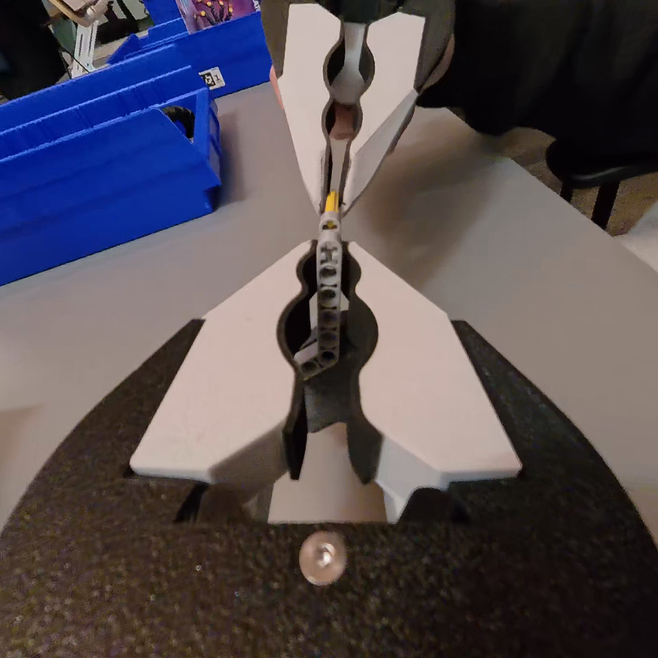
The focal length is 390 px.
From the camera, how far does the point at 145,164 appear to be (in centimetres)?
30.1

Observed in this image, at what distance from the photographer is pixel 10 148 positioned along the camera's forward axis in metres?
0.440

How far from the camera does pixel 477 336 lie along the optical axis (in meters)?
0.094

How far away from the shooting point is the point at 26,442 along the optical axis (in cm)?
24.3

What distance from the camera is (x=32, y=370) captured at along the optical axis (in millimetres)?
282

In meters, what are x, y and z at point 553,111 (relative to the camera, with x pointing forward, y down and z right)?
(0.273, -0.161, 0.164)

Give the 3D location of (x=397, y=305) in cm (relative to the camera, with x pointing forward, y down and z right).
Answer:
(10.2, -0.7, 1.8)

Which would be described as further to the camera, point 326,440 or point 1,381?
point 1,381

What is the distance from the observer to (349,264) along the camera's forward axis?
0.120 m

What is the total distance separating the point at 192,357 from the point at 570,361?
0.179 m

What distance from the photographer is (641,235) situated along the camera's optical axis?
31.6 cm

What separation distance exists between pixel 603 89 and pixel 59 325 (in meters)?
0.434

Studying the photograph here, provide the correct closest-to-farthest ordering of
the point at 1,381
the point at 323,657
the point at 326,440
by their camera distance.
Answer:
the point at 323,657
the point at 326,440
the point at 1,381

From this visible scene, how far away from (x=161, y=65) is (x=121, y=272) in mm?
264

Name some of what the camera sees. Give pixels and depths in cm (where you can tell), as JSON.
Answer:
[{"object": "grey Technic beam", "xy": [329, 301], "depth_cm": 13.2}, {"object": "black chair", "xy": [619, 169], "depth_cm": 31.8}, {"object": "thin yellow axle", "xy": [331, 203]}]

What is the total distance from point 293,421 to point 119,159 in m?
0.309

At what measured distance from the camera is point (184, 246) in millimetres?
333
